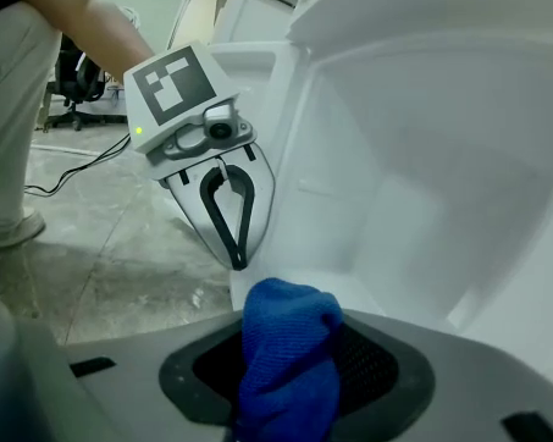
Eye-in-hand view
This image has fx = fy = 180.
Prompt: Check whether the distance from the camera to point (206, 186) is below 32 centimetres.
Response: Yes.

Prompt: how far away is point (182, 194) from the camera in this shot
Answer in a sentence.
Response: The estimated depth of point (182, 194) from the camera is 16 centimetres.

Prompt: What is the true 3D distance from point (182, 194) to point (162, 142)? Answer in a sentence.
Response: As the crow flies, point (182, 194) to point (162, 142) is 5 centimetres.

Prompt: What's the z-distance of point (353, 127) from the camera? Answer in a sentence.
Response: From where the picture was taken, point (353, 127) is about 23 centimetres away.

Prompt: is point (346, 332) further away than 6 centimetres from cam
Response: Yes.

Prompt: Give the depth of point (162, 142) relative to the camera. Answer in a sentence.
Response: The camera sees point (162, 142) at a depth of 14 centimetres.

